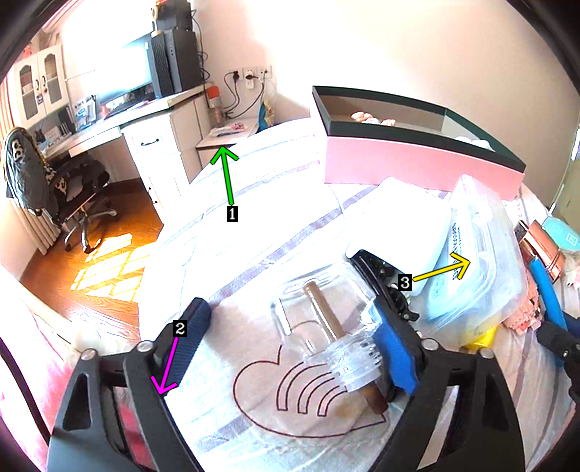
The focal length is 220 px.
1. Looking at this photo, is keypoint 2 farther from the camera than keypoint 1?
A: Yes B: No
B
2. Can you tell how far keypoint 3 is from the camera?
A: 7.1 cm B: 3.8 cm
A
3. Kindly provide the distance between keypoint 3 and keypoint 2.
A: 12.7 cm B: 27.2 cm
A
